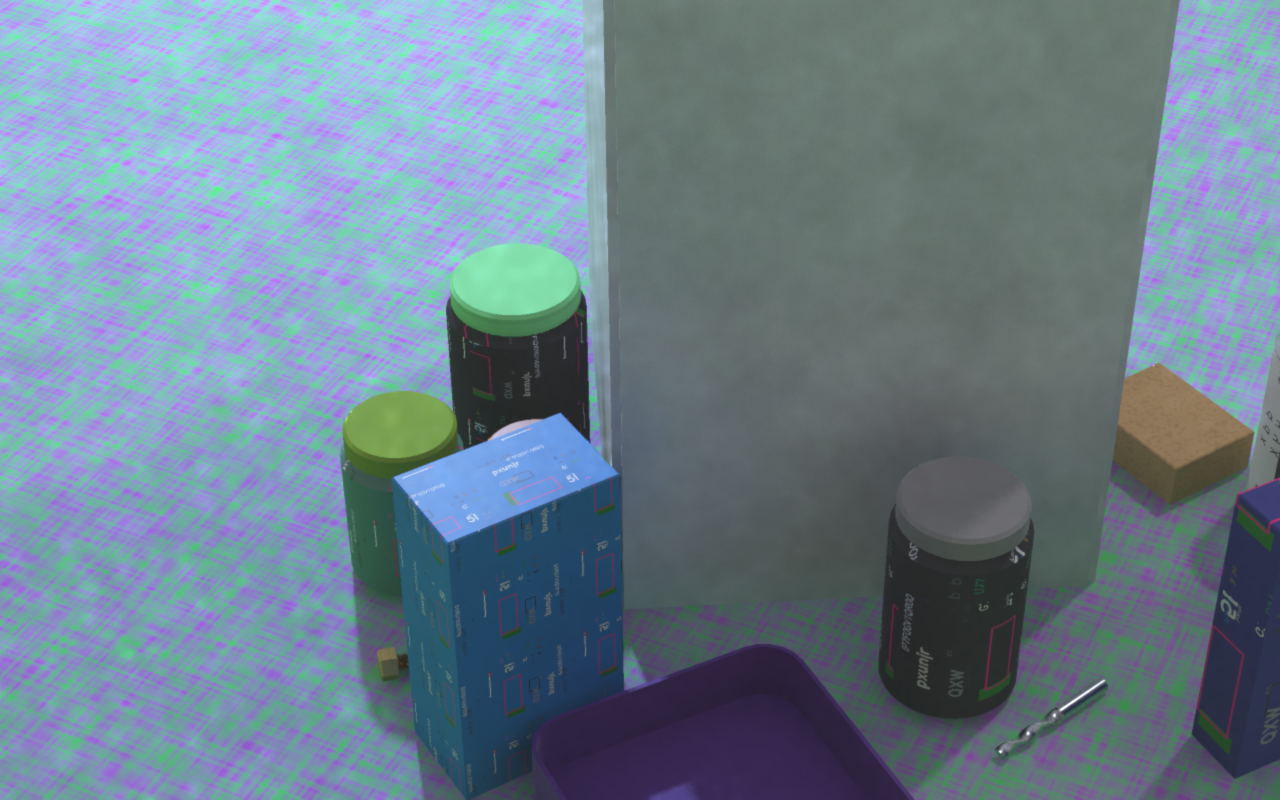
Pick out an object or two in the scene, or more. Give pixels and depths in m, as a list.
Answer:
- box (509, 595): 1.184 m

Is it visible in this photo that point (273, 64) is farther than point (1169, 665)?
Yes

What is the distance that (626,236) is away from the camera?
1.207m

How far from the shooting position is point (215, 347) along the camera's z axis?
155.7cm

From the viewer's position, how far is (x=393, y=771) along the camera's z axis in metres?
1.268

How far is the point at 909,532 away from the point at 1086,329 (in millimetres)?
144

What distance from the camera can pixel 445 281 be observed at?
161.2 cm

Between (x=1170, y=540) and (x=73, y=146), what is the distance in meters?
0.832

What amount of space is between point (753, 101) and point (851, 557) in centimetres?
30.3

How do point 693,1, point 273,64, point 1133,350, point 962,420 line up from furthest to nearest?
point 273,64, point 1133,350, point 962,420, point 693,1

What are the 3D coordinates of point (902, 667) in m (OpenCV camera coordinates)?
(0.138, 0.141, 1.281)

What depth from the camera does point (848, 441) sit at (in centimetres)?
129.8

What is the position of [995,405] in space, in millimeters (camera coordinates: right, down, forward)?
(188, 3, 1290)

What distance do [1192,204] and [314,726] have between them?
2.427ft

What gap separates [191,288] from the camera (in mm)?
1608

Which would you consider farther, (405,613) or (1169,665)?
(1169,665)

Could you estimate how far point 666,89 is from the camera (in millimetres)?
1156

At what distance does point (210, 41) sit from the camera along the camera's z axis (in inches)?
73.30
